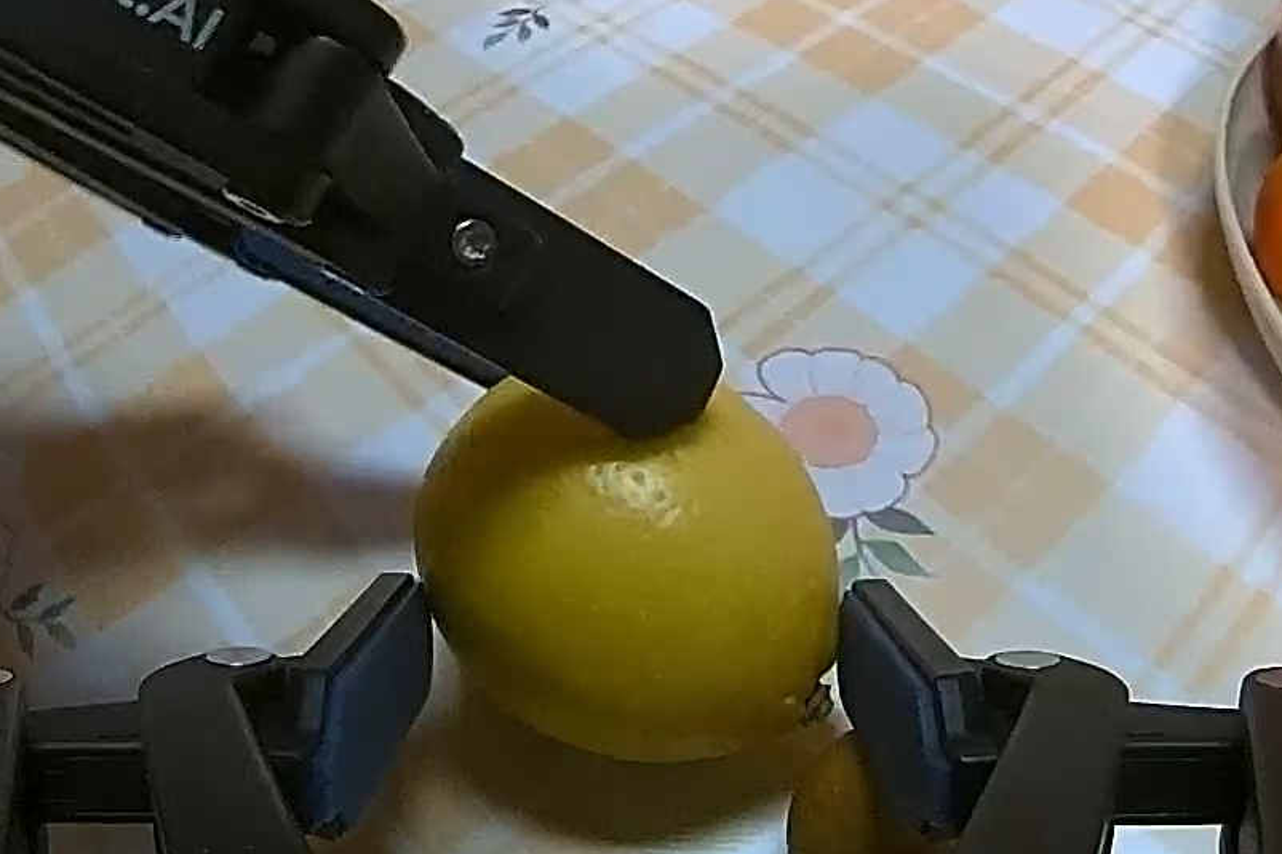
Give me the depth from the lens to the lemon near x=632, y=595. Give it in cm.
Around 12.9 cm.

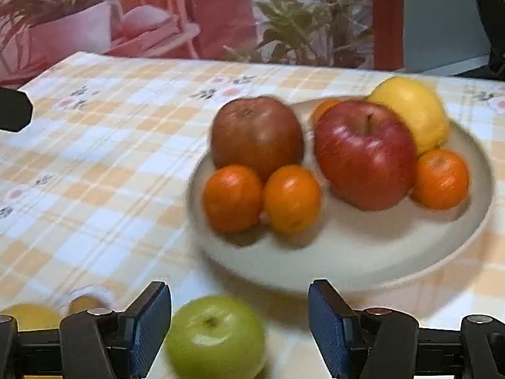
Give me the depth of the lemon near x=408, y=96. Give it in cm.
Around 28.4 cm.

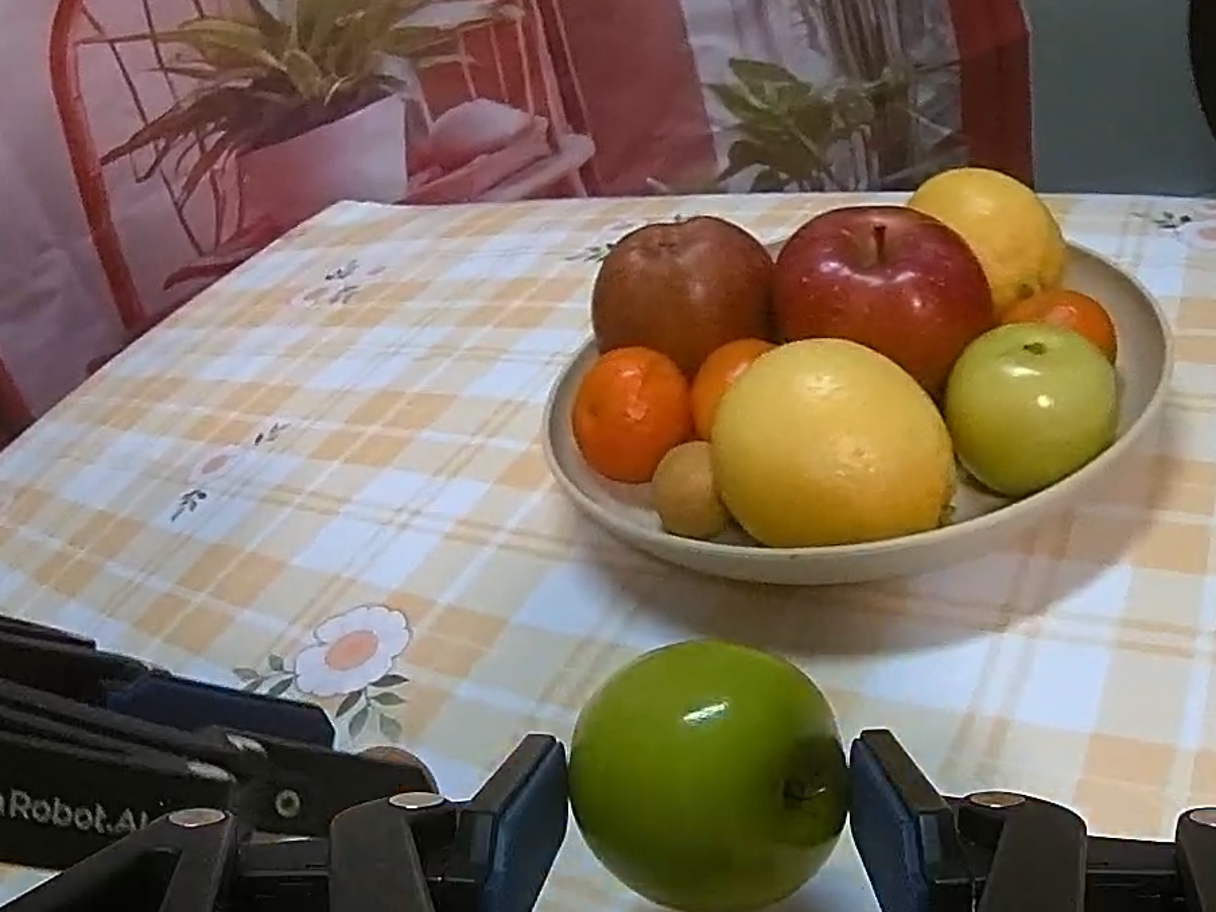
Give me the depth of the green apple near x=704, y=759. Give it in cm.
Around 12.8 cm.

